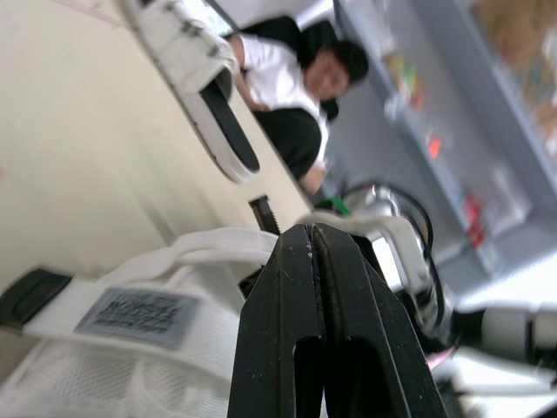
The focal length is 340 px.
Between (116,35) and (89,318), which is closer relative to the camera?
(89,318)

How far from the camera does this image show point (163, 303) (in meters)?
0.115

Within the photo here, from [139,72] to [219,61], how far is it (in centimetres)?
9.0

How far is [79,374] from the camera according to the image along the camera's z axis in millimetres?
105

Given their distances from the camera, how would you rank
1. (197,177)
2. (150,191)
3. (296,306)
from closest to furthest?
(296,306)
(150,191)
(197,177)

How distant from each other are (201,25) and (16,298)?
1.116 ft

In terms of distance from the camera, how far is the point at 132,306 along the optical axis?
0.115 metres

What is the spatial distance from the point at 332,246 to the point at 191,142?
31.0cm

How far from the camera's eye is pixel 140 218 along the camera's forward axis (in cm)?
22.6

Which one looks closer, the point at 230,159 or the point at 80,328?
the point at 80,328

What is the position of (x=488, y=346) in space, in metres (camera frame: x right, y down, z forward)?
(0.224, 0.145, 0.359)

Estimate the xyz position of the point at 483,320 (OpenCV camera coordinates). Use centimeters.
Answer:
(22.6, 12.3, 37.3)

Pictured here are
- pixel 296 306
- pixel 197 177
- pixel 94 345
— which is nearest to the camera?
pixel 296 306

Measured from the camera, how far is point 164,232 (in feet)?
0.796

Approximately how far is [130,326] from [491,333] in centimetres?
38.5

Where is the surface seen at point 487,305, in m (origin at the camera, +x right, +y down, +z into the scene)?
(0.242, 0.111, 0.391)

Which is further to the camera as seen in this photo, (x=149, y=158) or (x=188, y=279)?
(x=149, y=158)

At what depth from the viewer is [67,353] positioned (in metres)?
0.109

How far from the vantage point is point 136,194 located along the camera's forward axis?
0.767 ft

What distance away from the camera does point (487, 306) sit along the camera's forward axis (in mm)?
389

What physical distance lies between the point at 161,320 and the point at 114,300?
0.072ft

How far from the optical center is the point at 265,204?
26.1 centimetres

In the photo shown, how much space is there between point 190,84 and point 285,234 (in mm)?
335
